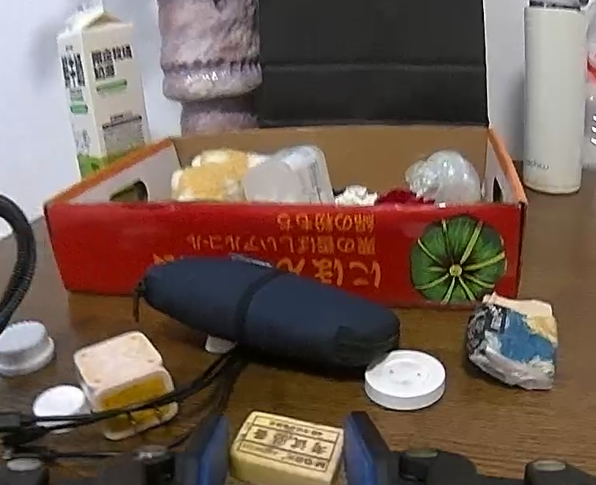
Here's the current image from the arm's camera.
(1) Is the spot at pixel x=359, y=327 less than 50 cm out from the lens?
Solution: yes
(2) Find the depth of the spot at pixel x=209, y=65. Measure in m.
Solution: 0.67 m
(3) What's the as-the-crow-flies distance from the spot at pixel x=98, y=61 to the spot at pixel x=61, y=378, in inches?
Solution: 17 in
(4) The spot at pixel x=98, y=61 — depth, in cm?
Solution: 62 cm
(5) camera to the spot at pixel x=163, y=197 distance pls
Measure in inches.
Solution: 22 in
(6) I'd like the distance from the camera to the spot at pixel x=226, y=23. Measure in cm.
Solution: 65 cm
